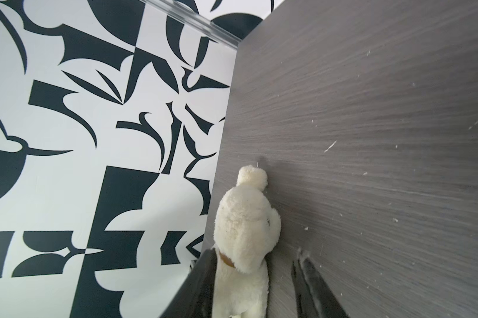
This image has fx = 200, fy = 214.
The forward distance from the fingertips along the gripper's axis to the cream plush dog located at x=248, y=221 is 5.4in.
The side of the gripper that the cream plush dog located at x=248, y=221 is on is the left.
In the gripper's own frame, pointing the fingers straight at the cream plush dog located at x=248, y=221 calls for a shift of 0.7in left and 4.7in down.
